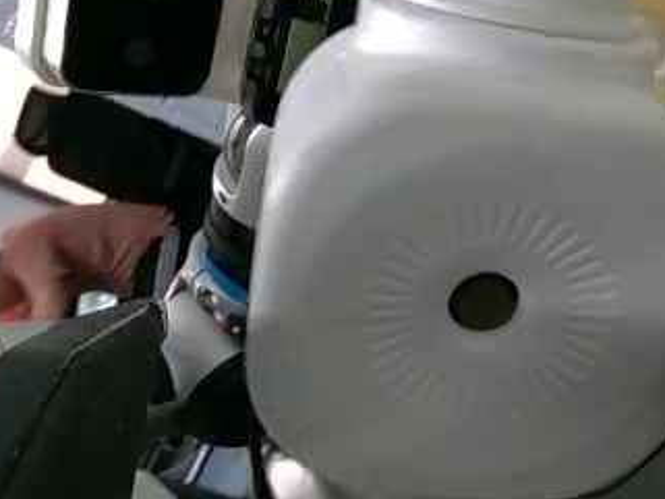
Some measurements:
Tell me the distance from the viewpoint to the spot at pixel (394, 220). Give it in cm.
8.5
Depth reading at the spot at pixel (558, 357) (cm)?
9.7
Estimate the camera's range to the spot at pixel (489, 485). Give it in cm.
10.5
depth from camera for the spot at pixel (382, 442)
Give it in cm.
10.3
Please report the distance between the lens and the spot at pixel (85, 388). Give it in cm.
8.0
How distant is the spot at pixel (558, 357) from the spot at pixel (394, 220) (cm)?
2.9
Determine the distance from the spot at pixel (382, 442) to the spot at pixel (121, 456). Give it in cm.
3.3
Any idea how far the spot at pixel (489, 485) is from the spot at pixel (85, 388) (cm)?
5.4
